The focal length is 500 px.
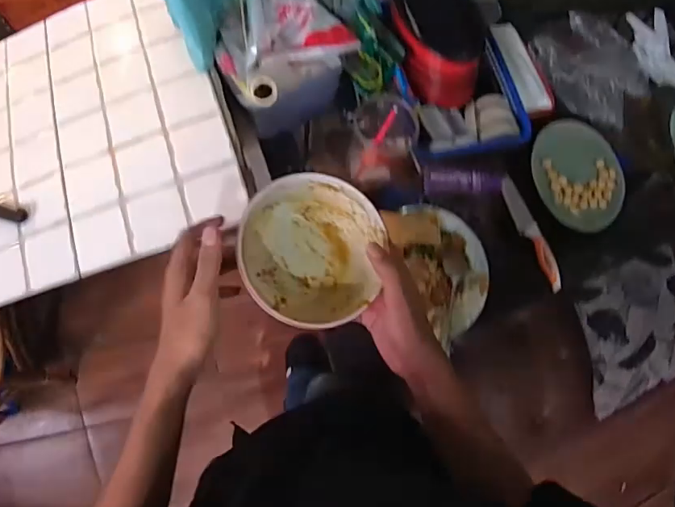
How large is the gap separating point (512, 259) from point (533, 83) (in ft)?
1.408

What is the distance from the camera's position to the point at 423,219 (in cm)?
80.0

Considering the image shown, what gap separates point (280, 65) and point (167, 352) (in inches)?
17.95

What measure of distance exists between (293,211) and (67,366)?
4.194 ft

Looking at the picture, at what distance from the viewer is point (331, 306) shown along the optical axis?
50.2 cm

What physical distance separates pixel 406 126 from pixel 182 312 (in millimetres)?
469

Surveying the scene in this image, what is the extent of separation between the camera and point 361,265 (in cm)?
52.0

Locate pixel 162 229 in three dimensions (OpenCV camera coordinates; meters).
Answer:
(-0.227, -0.032, 0.621)

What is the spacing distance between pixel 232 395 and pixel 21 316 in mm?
725

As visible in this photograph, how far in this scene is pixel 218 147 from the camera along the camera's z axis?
0.646 metres

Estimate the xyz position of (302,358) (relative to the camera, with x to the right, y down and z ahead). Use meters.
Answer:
(-0.102, 0.321, 1.508)

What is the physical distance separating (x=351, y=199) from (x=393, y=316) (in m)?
0.122

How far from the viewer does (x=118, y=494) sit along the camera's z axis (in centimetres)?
36.8

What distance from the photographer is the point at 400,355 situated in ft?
1.544

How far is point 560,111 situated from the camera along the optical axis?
886 millimetres

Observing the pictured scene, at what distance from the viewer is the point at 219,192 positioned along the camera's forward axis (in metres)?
0.634

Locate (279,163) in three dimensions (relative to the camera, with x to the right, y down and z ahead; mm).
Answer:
(-98, -156, 854)

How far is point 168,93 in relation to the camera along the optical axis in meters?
0.670
